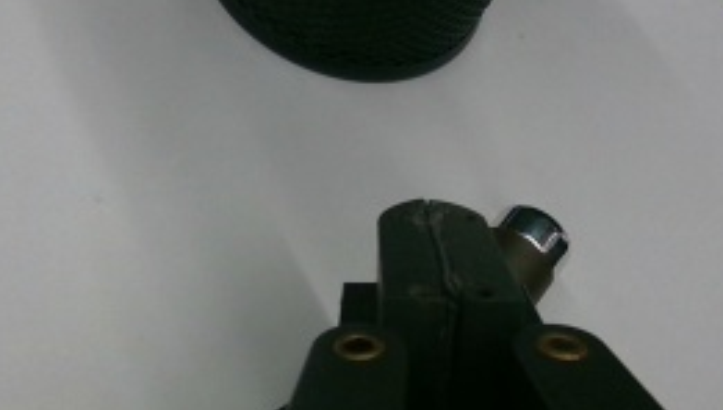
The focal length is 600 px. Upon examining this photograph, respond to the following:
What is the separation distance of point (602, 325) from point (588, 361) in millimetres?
91

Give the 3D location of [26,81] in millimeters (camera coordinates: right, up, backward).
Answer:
(-74, 27, -134)

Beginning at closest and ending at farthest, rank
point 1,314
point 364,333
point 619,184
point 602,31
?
point 364,333, point 1,314, point 619,184, point 602,31

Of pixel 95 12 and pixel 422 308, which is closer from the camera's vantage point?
pixel 422 308

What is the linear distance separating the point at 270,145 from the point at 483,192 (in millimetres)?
56

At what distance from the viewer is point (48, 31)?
141 millimetres

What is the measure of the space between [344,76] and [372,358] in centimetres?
10.4

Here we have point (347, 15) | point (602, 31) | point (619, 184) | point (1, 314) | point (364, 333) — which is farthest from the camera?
point (602, 31)

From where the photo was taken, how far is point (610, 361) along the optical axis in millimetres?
65

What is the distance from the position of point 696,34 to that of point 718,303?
101mm

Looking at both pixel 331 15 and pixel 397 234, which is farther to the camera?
pixel 331 15

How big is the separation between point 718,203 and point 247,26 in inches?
5.72

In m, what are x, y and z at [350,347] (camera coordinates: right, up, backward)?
(-0.001, -0.017, -0.070)

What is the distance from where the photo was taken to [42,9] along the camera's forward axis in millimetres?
143

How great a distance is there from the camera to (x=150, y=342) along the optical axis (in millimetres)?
118

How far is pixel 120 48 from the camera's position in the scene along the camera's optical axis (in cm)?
14.4

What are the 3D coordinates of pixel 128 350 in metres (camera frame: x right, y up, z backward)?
(-0.045, -0.028, -0.117)

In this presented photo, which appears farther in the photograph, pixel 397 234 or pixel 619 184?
pixel 619 184

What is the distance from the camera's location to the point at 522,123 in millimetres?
169

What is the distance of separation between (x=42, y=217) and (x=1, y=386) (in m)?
0.033

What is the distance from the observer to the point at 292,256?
13.4 centimetres

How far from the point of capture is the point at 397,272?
79 millimetres

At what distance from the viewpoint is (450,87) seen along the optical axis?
167mm
